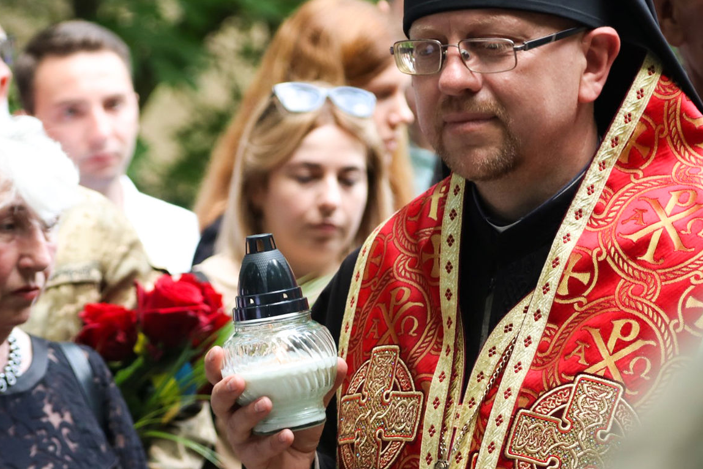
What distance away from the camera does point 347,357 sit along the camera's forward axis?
2.83 metres

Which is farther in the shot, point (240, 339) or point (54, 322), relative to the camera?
point (54, 322)

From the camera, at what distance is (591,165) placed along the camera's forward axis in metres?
2.59

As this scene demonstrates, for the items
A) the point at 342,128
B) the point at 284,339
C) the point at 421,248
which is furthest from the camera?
the point at 342,128

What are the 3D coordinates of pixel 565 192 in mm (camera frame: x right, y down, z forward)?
(456, -90, 2617)

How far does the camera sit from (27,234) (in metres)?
3.33

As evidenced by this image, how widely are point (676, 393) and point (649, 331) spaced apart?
5.70 ft

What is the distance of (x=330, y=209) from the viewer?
4444mm

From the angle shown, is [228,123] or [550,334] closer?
[550,334]

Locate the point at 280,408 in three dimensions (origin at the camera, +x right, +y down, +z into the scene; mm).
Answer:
(-135, 330, 2329)

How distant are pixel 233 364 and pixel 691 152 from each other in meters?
1.06

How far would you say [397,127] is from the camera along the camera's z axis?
5004mm

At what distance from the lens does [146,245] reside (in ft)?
16.0

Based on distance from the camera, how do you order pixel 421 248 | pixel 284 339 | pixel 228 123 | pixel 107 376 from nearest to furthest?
1. pixel 284 339
2. pixel 421 248
3. pixel 107 376
4. pixel 228 123

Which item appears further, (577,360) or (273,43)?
(273,43)

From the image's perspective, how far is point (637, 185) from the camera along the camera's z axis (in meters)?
2.55

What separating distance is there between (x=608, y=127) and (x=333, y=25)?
7.85ft

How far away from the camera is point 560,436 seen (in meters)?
2.38

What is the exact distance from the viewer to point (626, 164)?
260 centimetres

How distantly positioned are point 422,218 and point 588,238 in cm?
50

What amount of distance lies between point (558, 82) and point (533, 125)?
10 cm

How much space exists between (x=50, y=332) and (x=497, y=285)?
1806mm

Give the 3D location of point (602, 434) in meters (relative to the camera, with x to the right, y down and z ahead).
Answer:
(0.48, 0.38, 2.33)
